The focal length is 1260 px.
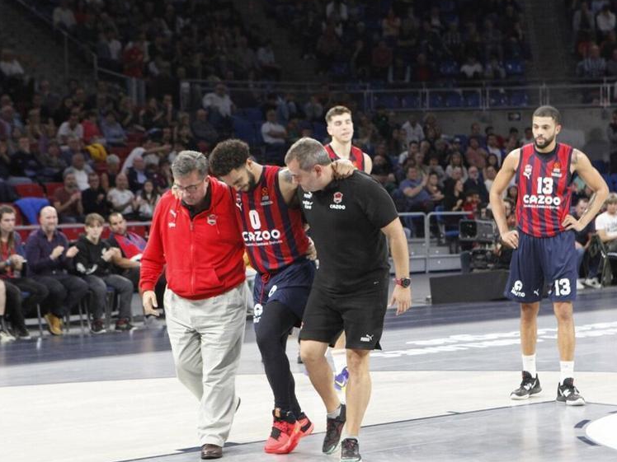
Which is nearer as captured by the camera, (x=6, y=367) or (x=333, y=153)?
(x=333, y=153)

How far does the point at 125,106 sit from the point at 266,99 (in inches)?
138

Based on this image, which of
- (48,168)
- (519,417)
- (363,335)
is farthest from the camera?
(48,168)

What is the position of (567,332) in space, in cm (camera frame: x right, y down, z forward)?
(170, 67, 827)

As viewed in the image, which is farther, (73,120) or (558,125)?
(73,120)

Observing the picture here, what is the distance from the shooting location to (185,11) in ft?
86.5

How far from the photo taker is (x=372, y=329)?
21.5 feet

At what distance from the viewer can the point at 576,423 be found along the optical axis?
749 centimetres

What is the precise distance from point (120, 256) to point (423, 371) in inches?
206

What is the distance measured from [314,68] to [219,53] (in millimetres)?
3287

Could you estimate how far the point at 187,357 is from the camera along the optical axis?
23.4 feet

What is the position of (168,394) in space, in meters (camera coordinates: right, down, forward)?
(-1.02, 1.20, 9.24)

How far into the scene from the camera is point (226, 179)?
6.80 metres

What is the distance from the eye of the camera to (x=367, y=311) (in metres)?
6.58

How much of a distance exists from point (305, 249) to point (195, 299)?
0.68m

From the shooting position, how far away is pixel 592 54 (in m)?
25.9

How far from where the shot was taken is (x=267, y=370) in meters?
6.94

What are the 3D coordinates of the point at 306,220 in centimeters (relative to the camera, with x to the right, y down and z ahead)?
(-1, -6, 692)

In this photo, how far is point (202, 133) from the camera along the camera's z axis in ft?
69.3

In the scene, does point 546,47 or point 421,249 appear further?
point 546,47

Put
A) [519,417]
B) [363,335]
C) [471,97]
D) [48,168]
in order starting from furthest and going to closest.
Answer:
[471,97] → [48,168] → [519,417] → [363,335]

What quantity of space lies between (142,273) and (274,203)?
36.7 inches

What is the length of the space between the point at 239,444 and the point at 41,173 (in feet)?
36.1
